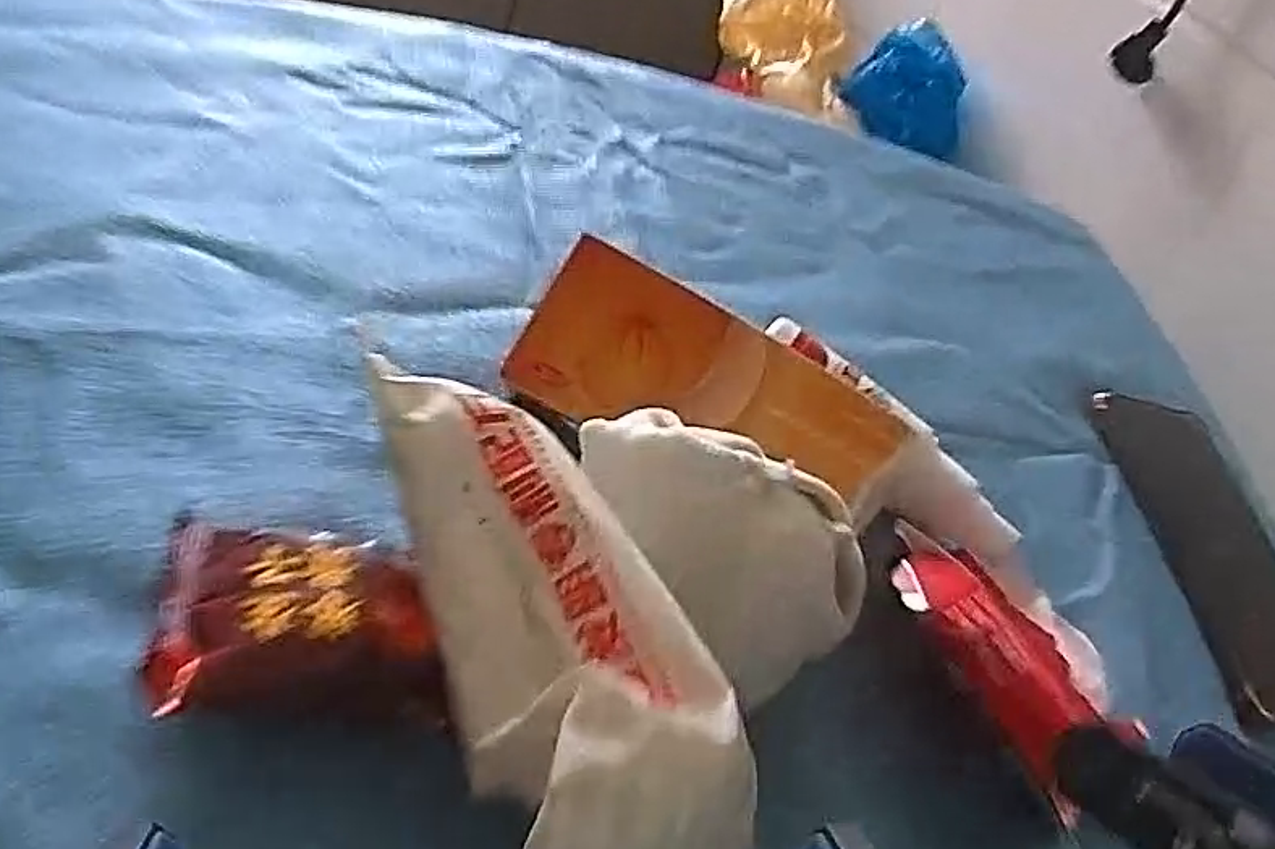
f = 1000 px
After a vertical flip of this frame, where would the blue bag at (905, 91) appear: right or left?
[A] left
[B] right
[B] right

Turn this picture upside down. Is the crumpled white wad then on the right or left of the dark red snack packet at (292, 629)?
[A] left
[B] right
[A] left

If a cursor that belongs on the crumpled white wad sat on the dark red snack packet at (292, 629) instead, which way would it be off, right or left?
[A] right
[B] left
[B] left

